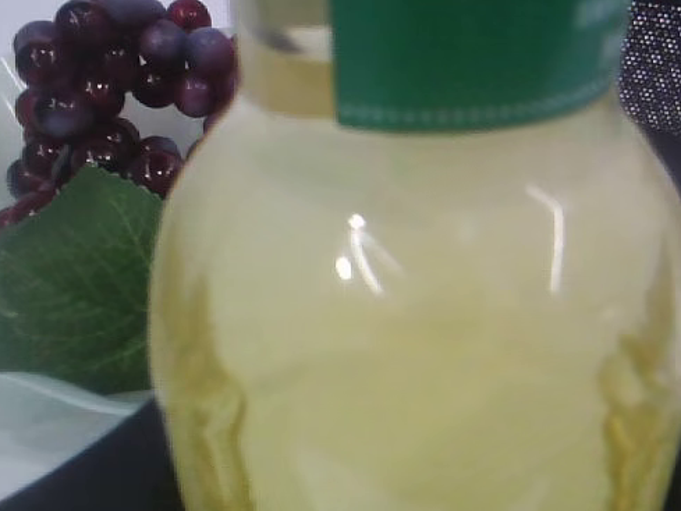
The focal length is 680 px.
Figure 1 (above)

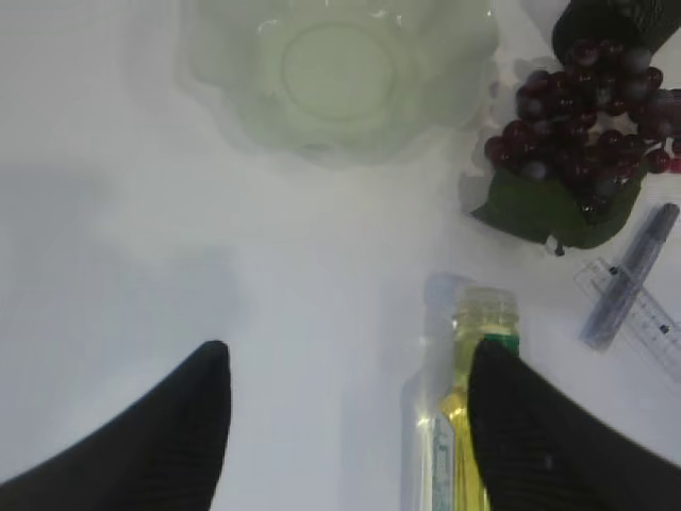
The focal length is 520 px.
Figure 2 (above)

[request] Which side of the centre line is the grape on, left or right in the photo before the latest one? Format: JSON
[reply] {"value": "left"}
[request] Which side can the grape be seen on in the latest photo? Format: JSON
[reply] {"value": "right"}
